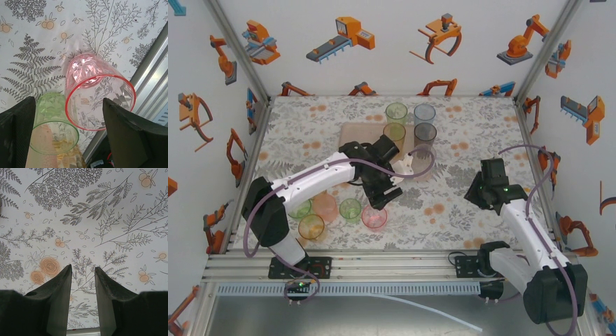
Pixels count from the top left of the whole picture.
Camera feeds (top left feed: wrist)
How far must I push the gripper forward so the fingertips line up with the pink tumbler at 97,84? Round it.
Around 9 centimetres
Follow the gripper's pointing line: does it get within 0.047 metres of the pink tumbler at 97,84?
No
